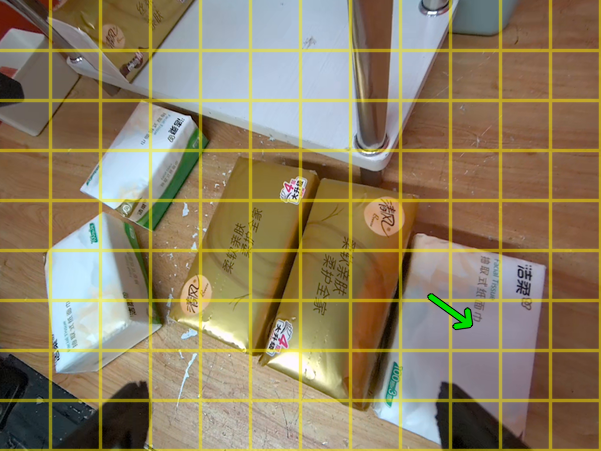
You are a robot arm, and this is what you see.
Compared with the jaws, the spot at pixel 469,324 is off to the right.
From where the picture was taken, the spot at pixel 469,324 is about 20.4 centimeters away.
